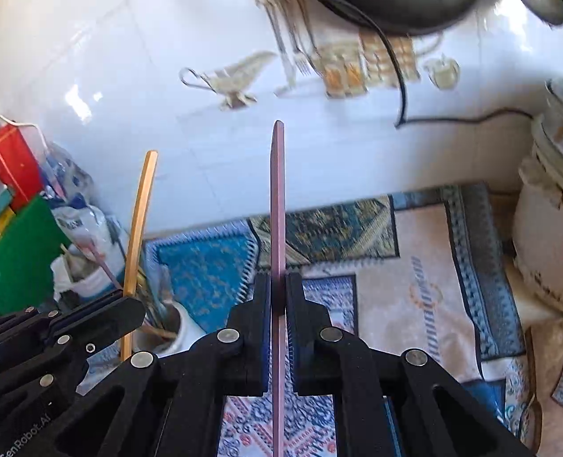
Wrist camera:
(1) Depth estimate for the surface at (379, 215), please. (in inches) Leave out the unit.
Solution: 16.9
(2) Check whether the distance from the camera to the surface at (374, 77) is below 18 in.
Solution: yes
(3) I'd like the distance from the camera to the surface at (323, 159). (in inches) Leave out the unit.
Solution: 15.4
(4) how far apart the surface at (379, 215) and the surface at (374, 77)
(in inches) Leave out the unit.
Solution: 8.7
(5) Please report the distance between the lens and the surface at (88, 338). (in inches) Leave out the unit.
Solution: 3.8
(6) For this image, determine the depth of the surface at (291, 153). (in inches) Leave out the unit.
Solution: 15.4
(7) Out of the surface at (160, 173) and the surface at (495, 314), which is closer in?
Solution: surface at (495, 314)
